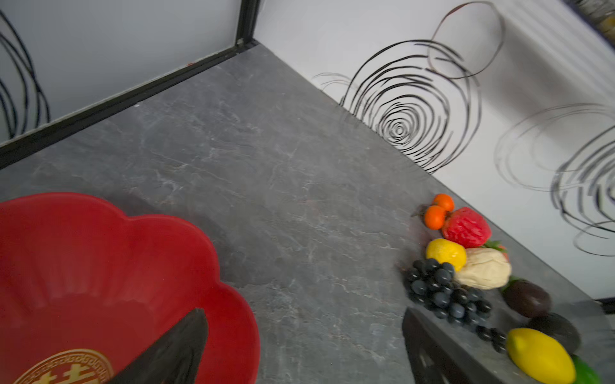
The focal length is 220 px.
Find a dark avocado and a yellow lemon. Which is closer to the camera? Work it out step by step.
Dark avocado: at (526, 298), depth ≈ 38.5 cm
Yellow lemon: at (539, 355), depth ≈ 31.8 cm
Compare the depths: 31.8 < 38.5
Closer: yellow lemon
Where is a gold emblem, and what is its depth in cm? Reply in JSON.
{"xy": [75, 365], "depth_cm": 15.9}
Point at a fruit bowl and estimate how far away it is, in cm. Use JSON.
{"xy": [103, 275], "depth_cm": 18.4}
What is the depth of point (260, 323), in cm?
22.4
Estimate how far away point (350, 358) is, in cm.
24.4
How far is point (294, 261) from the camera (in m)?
0.27
